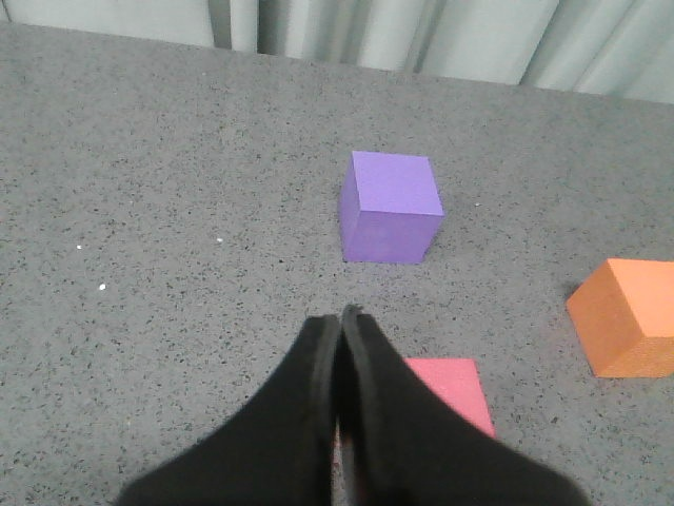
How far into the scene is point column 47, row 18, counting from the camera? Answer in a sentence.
The depth is 20.1 inches.

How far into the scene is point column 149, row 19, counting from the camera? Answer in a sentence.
The depth is 20.4 inches.

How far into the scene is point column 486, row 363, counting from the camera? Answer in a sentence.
The depth is 14.2 inches.

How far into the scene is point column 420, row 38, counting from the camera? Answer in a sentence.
The depth is 22.8 inches.

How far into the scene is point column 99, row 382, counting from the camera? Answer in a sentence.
The depth is 12.1 inches.

